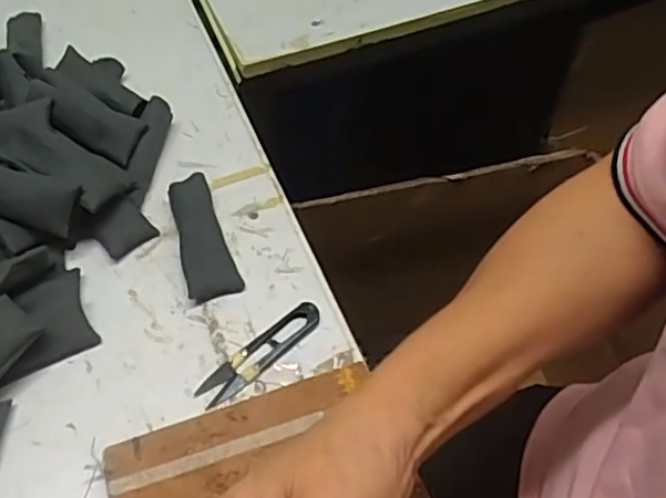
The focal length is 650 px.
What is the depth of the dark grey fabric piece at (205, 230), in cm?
50.7
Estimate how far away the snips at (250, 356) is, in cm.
45.3
